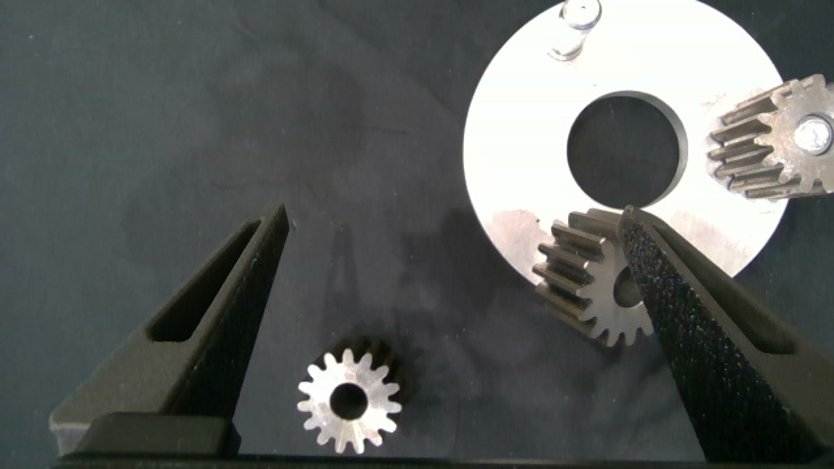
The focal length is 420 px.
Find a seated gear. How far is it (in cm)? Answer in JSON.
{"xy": [776, 137], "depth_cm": 14.8}
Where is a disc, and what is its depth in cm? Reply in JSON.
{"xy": [523, 130], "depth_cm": 18.0}
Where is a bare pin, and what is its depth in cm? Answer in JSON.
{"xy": [572, 26], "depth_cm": 15.9}
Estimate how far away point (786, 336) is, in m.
0.08
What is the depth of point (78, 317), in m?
0.20
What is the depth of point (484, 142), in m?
0.18
